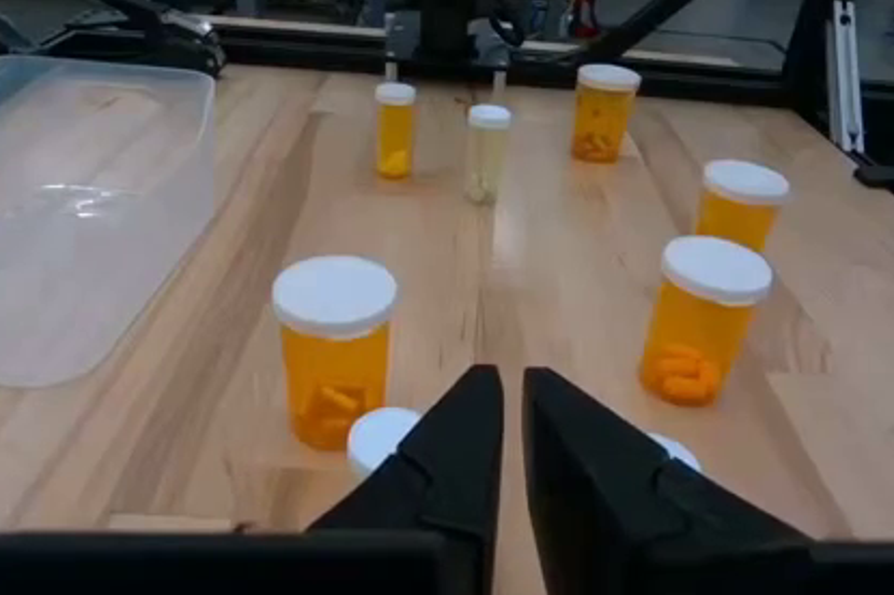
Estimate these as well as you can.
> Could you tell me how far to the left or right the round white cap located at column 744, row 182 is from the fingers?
14.0 centimeters to the right
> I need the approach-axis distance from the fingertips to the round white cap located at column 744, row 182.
27.0 centimeters
